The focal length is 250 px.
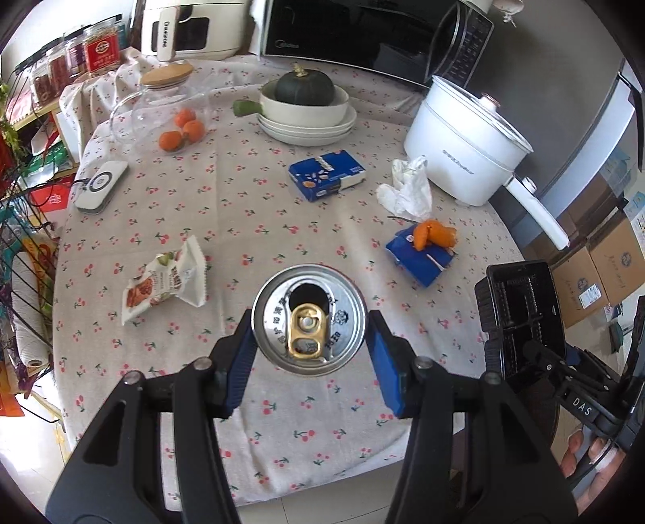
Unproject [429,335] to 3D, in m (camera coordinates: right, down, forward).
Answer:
(0.125, 0.088, 0.234)

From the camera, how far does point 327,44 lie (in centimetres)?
31.7

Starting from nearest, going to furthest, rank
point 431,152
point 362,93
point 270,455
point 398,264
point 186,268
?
1. point 270,455
2. point 186,268
3. point 398,264
4. point 431,152
5. point 362,93

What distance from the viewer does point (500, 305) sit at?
0.520ft

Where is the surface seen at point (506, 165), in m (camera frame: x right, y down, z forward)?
(0.328, -0.151, 0.303)

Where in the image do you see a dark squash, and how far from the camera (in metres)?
(305, 90), 0.319 metres

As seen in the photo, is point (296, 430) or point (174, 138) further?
point (174, 138)

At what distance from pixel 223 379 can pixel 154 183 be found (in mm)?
314

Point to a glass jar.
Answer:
[161,109]

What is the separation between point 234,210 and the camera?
285 millimetres

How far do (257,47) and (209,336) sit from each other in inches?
20.26

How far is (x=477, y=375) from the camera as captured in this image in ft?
0.701

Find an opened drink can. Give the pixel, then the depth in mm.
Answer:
(308,319), 100 mm

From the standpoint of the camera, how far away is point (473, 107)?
262mm

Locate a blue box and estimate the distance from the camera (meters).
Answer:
(327, 173), 0.314 meters

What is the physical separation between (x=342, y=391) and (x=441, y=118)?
1.350ft

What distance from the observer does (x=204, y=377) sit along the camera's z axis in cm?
6.8

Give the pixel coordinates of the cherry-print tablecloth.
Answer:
[250, 225]

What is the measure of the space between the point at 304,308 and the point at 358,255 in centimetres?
19.5

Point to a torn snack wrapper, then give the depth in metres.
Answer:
(164,279), 0.215 metres

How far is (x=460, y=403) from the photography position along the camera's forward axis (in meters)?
0.059

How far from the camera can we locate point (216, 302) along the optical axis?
223mm

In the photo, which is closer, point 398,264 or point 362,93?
point 398,264
